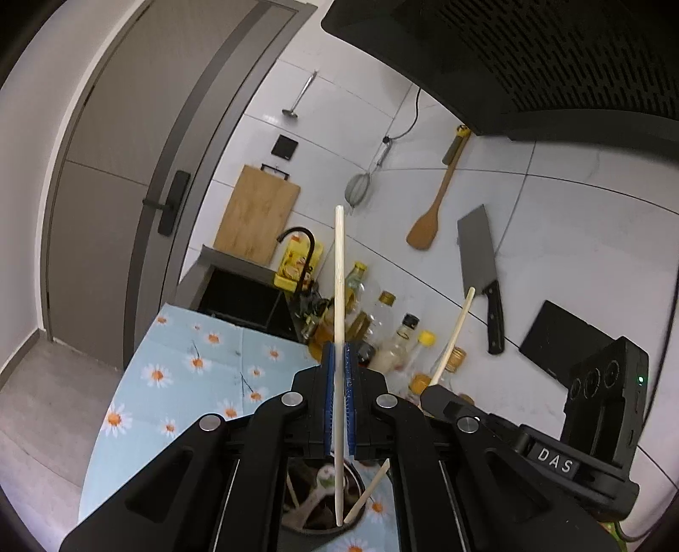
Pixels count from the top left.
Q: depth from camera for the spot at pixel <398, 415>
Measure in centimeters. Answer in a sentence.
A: The spot at pixel <398, 415> lies at roughly 7.2 cm from the camera.
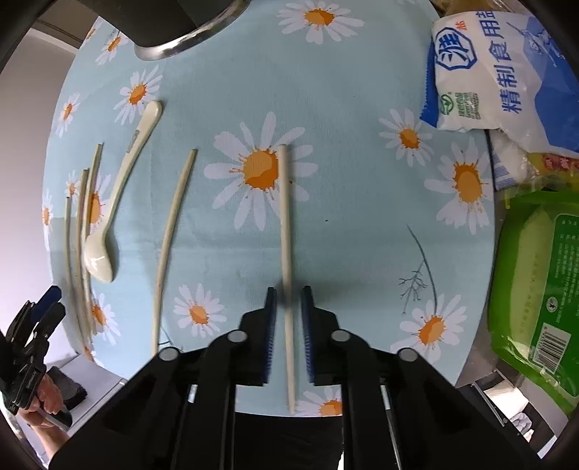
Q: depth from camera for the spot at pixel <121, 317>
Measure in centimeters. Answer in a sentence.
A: The spot at pixel <121, 317> lies at roughly 14.7 cm from the camera.
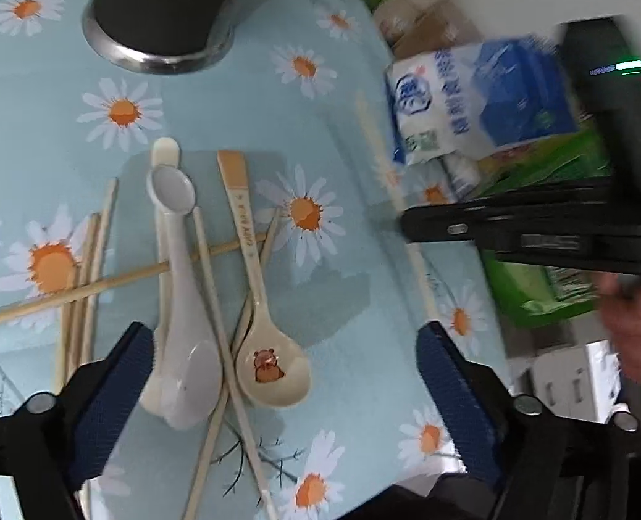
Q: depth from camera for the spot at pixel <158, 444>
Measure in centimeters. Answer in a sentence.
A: The spot at pixel <158, 444> lies at roughly 16.3 cm from the camera.
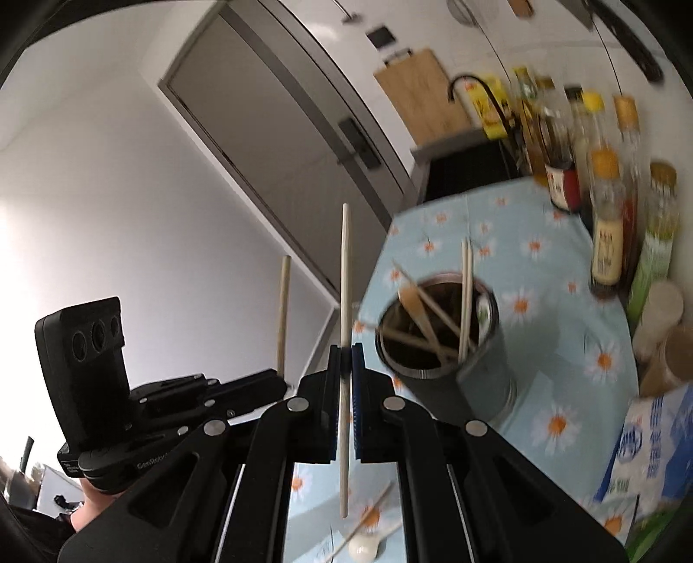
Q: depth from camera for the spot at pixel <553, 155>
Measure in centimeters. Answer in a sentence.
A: The spot at pixel <553, 155> lies at roughly 31.4 cm from the camera.
